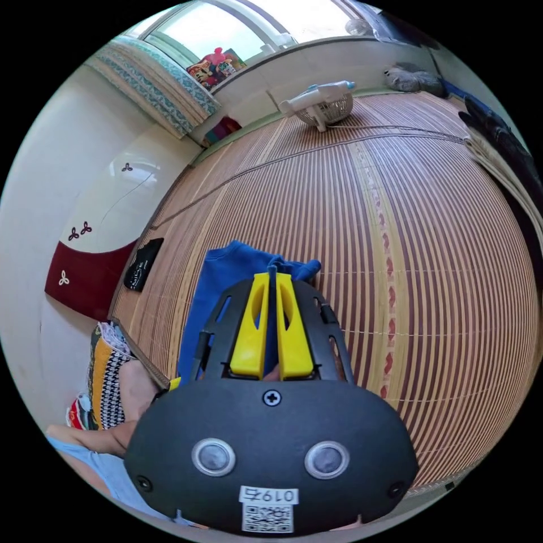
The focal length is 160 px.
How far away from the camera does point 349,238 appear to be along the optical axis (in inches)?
9.78

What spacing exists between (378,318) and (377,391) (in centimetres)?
10.1

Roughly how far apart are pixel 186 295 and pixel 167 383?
294 millimetres

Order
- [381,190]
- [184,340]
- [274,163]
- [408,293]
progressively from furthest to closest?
[274,163] → [184,340] → [381,190] → [408,293]

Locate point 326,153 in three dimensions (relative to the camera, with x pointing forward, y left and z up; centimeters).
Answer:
(37.2, -16.5, 36.4)

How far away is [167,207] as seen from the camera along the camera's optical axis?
1.07 meters

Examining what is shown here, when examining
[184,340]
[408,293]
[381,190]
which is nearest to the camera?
[408,293]

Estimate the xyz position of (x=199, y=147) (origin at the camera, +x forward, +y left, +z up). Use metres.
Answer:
(1.368, 0.828, 1.492)

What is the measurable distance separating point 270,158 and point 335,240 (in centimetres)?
48.0

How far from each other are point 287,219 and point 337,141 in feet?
1.18

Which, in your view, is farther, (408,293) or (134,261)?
(134,261)

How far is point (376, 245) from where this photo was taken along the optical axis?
0.714 ft

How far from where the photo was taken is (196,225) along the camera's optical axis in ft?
1.85

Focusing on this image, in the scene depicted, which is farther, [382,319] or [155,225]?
[155,225]

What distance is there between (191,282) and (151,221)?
107.7cm

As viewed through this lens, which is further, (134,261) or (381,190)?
(134,261)

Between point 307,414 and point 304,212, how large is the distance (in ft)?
1.12

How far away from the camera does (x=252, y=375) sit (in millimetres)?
59

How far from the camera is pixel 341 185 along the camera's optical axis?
298 millimetres

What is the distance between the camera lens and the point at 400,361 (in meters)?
0.14

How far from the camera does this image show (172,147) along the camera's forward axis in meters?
1.12

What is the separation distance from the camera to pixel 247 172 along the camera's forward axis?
0.54 m

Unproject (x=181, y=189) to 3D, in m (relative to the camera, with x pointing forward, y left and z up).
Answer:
(1.079, 0.743, 0.721)
